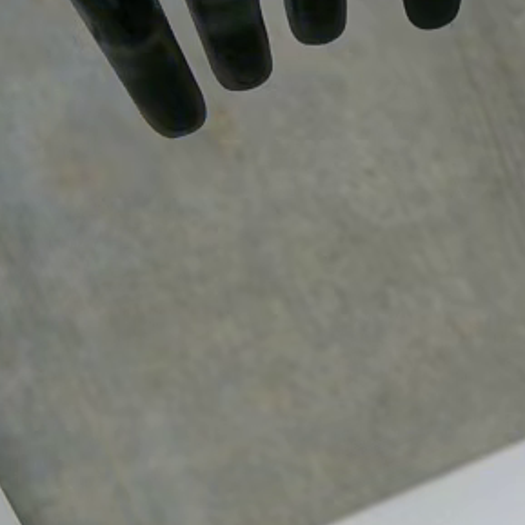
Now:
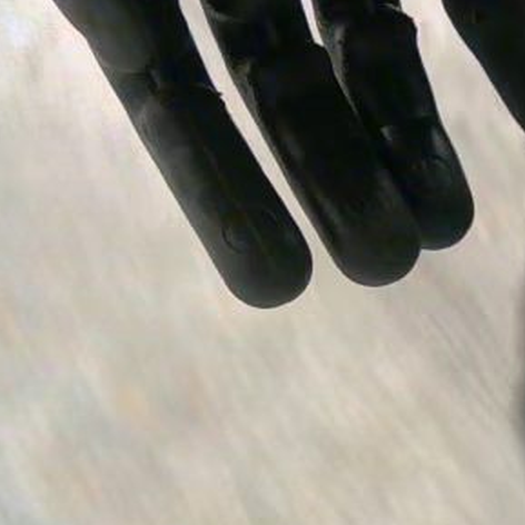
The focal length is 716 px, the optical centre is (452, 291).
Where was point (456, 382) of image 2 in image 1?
[495, 203]
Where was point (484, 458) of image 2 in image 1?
[498, 290]
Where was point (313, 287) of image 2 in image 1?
[377, 53]
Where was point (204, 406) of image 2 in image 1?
[230, 141]
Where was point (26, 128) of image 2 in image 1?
out of view
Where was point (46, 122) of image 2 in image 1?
out of view
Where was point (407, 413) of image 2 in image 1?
[436, 218]
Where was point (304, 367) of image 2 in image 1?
[343, 135]
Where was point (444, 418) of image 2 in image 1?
[471, 236]
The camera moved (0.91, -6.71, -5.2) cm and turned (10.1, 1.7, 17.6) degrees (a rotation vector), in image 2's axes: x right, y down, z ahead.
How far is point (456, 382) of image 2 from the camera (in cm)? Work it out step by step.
In image 1: (495, 203)
Lens distortion: small
Corrected for the turn = (495, 203) rotated by (-10.1, -1.7, -17.6) degrees = (465, 322)
Shift in y = 322 - 382 = -60 px
Pixels from centre = 322 - 291 = 31 px
Depth = (focal length · move down - pixels from centre · move ahead) / shift = (716 · (-6.71) - 31 · (-5.2)) / (-60) = (-4804.36 - (-161.2)) / (-60) = -4643.16 / (-60) = 77.4 cm
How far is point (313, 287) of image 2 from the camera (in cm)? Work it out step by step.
In image 1: (377, 53)
Lens distortion: small
Corrected for the turn = (377, 53) rotated by (-10.1, -1.7, -17.6) degrees = (312, 219)
Shift in y = 219 - 287 = -68 px
Pixels from centre = 219 - 291 = -72 px
Depth = (focal length · move down - pixels from centre · move ahead) / shift = (716 · (-6.71) - (-72) · (-5.2)) / (-68) = (-4804.36 - 374.4) / (-68) = -5178.76 / (-68) = 76.2 cm
